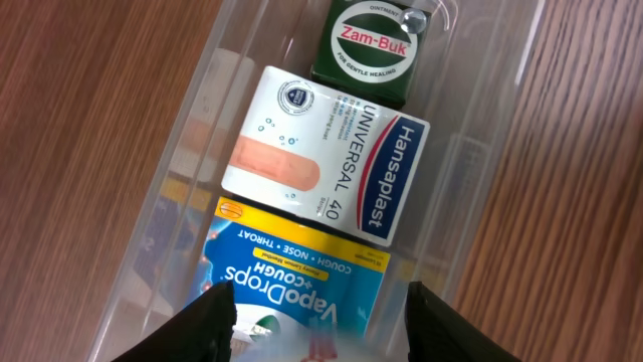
[request] Can I get the width of the white soap-type box at (x=325, y=159)?
[reply] 10.5 cm
[request] What distance separates the green box at (x=367, y=54) from the camera?
[reply] 20.7 cm
